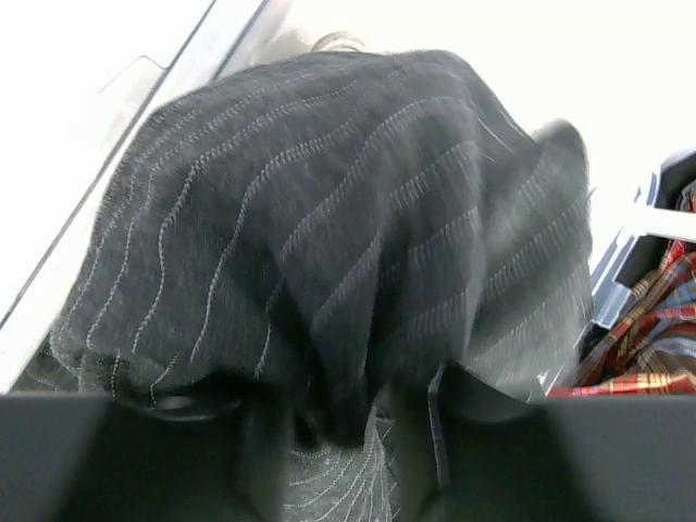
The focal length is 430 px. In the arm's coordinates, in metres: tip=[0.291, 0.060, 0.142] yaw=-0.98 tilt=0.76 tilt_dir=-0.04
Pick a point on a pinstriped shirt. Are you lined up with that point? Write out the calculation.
Pinstriped shirt: pixel (326, 218)
Spot straight below the gripper: (242, 244)
Error right in the image ≈ -0.024 m, ignoring height (the point only appears right of the landing spot because of the viewpoint)
Error up in the image ≈ 0.043 m
Image right, in the arm's axes = (cos(yaw), sin(yaw)) = (cos(-0.98), sin(-0.98)) = (0.557, -0.830)
Image up, in the arm's axes = (-sin(yaw), cos(yaw)) = (0.830, 0.557)
Move = error right × image right + error up × image up = -0.024 × (0.557, -0.830) + 0.043 × (0.830, 0.557) = (0.022, 0.044) m
New position = tip + move = (0.291, 0.060) + (0.022, 0.044) = (0.313, 0.104) m
Length of the move = √(0.022² + 0.044²) = 0.049 m
Lined up (within 0.02 m)? 0.049 ≥ 0.02, so no
